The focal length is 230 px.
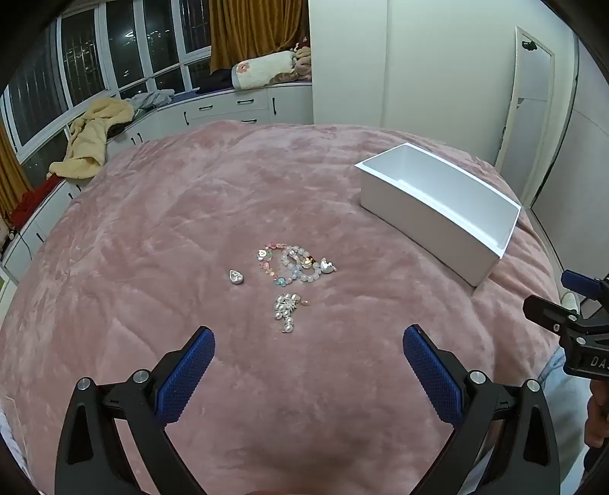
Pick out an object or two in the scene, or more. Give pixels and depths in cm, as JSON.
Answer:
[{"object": "white box", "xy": [430, 213], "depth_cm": 31.9}, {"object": "pink bed cover", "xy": [152, 228], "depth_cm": 40.7}, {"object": "small silver charm", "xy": [236, 277], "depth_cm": 35.1}]

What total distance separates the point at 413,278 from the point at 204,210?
0.414 metres

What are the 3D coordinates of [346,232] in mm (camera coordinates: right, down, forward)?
(72, -54, 412)

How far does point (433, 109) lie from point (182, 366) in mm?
1553

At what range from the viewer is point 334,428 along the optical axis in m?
0.227

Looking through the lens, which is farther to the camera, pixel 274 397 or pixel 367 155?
pixel 367 155

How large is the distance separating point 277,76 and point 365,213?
1.399 metres

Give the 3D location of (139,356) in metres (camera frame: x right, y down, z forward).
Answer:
(-0.250, 0.141, 0.264)

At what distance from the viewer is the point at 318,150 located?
59.8cm

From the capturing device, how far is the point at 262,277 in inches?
14.25

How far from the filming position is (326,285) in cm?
35.3

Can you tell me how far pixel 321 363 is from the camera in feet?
0.918

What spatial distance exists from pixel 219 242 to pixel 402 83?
1299 millimetres

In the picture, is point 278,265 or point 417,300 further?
point 278,265

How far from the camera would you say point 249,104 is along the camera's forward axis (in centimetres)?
139.5

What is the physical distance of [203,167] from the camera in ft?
1.852

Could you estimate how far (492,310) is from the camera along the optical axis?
28.2 cm

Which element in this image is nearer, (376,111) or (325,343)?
(325,343)
